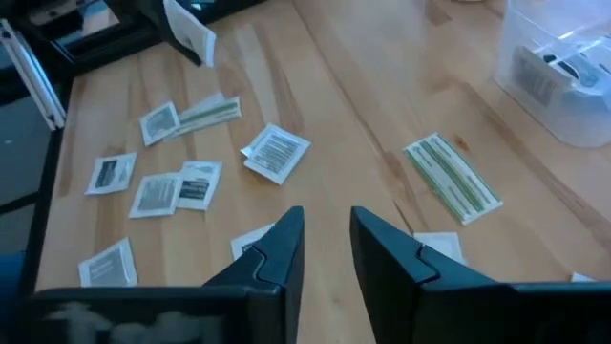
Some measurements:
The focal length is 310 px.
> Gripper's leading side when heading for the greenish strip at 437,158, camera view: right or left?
Right.
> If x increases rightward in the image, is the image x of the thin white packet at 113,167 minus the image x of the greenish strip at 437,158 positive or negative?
Negative.
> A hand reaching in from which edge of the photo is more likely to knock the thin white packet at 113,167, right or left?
Left.
